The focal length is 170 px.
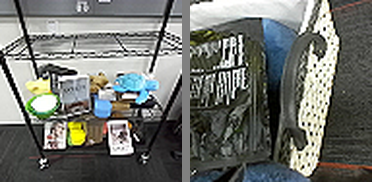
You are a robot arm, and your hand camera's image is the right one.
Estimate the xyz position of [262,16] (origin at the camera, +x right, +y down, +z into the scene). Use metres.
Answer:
(-0.033, -0.133, 0.301)

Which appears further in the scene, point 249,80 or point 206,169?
point 249,80

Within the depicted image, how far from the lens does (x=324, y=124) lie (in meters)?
0.341

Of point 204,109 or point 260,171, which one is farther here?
point 204,109

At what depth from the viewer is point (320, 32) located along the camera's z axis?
0.239m

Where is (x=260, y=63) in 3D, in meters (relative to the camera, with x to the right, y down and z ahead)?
(-0.028, -0.039, 0.232)

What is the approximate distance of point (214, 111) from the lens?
189 mm

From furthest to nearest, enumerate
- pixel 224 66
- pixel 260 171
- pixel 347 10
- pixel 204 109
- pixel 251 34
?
pixel 347 10, pixel 251 34, pixel 224 66, pixel 204 109, pixel 260 171

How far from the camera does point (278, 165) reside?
0.147 m

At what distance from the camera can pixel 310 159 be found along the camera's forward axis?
0.913ft

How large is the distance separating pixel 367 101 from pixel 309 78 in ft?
0.519

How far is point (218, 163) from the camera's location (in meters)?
0.152

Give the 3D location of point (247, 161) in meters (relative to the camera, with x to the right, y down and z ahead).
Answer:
(-0.031, 0.064, 0.151)

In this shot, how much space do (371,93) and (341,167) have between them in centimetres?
14.5

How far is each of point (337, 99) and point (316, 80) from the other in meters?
0.107

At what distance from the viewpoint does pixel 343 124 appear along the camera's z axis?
1.075 ft

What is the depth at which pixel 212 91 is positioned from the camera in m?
0.208

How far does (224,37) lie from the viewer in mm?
275

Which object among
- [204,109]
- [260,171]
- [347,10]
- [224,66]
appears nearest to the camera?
[260,171]

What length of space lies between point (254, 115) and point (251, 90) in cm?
3.7

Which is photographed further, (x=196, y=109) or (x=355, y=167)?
(x=355, y=167)

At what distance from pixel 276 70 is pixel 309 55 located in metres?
0.065

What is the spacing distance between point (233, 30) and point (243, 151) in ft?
0.725
